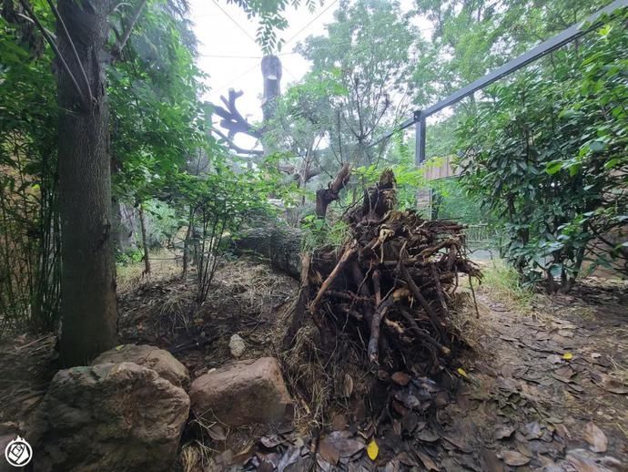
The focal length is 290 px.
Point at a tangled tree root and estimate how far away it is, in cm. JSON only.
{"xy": [389, 287], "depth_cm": 176.8}
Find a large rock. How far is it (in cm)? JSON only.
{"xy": [243, 394], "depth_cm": 147.9}
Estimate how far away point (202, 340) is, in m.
1.895
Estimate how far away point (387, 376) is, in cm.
151.4
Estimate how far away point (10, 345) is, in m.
1.556
